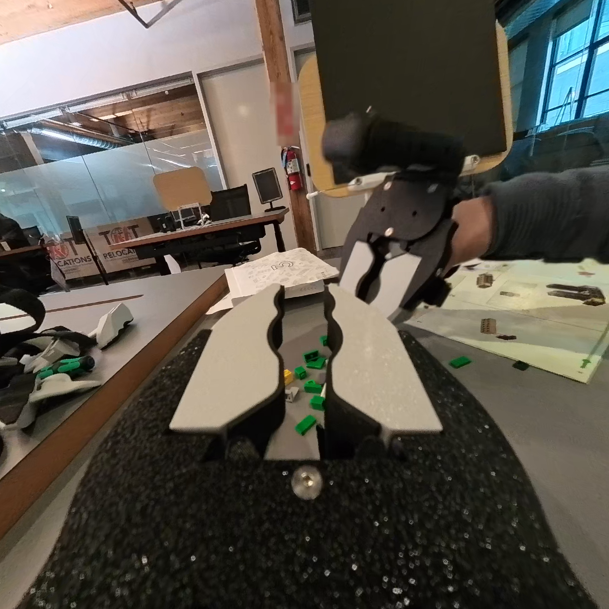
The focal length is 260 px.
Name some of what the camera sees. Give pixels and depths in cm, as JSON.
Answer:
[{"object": "green screwdriver", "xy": [66, 364], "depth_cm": 25.5}, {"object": "white printed paper bag", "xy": [283, 273], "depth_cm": 43.5}, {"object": "wooden strip", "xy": [129, 379], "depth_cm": 27.3}, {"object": "open instruction booklet", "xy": [527, 313], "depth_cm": 27.9}]

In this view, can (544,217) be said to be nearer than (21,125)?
Yes

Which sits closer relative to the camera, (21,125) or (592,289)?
(592,289)

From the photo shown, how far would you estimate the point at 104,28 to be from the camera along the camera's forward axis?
2.96 meters

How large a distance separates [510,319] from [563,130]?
4284 millimetres

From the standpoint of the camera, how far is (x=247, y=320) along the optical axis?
10.0cm

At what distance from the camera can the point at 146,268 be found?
4.31 meters

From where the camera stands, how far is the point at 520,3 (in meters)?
3.58

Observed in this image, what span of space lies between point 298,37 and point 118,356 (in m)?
4.09

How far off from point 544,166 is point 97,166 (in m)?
5.70

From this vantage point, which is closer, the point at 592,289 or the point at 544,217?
the point at 544,217

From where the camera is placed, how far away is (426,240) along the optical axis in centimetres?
19.1

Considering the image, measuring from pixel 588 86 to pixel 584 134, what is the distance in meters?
2.25

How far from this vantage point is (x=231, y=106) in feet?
10.76

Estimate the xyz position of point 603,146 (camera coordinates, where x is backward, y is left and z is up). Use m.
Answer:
(-2.554, -2.989, 1.578)

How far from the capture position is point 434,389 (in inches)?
2.87

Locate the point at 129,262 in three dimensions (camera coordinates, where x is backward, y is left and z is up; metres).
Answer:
(-4.210, 2.888, 0.698)

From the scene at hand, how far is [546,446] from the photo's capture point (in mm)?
155
